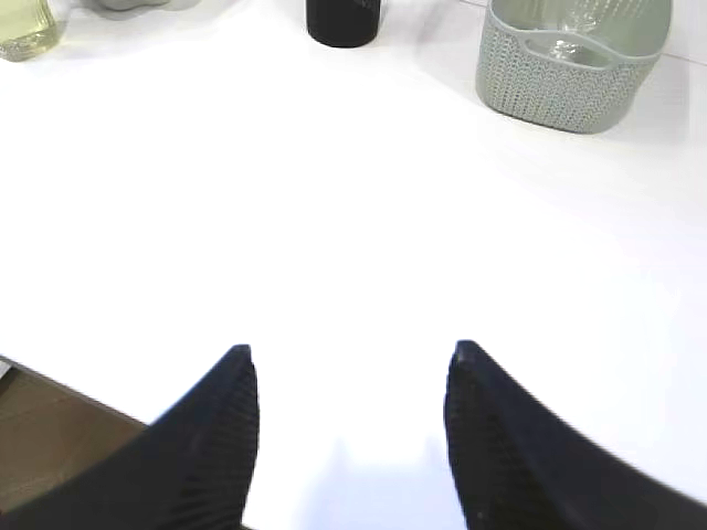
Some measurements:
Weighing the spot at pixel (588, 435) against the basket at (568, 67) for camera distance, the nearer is the spot at pixel (588, 435).
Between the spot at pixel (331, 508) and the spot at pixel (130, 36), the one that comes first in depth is the spot at pixel (331, 508).
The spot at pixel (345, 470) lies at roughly 32.3 centimeters from the camera.
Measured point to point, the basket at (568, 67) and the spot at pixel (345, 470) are 36.0 centimeters apart.
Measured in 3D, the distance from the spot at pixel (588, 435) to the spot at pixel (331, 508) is 16.5 centimeters.
